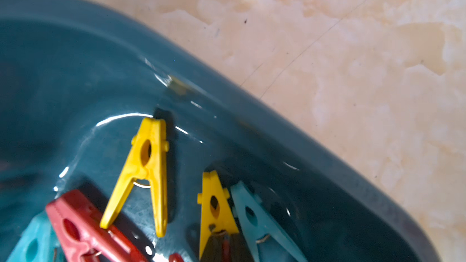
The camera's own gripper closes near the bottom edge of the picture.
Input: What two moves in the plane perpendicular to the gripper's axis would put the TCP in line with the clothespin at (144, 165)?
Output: 4.3 cm left, then 3.8 cm up.
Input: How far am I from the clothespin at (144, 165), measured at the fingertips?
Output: 5.9 cm.
